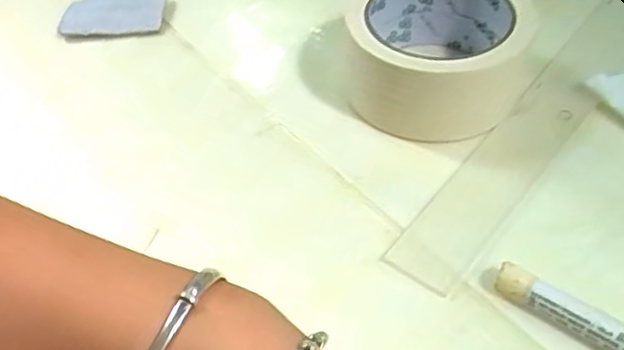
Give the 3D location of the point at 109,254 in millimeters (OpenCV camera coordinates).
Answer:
(-64, 25, 208)

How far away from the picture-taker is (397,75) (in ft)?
1.08

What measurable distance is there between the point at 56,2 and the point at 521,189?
0.35 m

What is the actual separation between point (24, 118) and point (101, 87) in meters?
0.06

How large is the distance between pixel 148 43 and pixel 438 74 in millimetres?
206

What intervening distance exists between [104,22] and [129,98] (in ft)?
0.18

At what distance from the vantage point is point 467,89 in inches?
13.01

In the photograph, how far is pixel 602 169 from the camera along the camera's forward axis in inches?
13.44

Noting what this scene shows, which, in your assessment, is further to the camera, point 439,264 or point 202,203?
point 202,203

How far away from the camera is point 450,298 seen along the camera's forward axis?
0.979 ft

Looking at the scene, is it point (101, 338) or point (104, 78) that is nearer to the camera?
point (101, 338)

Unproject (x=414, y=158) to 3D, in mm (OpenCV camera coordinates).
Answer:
(53, -8, 347)

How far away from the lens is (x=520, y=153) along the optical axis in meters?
0.35

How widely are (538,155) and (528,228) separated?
0.05m

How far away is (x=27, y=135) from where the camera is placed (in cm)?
43.4

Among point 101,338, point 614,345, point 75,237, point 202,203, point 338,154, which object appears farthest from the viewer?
point 202,203

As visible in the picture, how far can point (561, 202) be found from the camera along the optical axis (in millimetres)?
334

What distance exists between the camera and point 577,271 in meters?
0.32

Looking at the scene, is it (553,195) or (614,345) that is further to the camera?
(553,195)

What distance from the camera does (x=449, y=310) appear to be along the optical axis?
0.962ft

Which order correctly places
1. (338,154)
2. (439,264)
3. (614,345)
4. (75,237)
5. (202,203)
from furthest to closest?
(202,203) > (338,154) > (439,264) > (614,345) > (75,237)

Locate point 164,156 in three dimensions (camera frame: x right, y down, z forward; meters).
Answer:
(-0.094, -0.012, 0.422)

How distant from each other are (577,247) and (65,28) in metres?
0.34
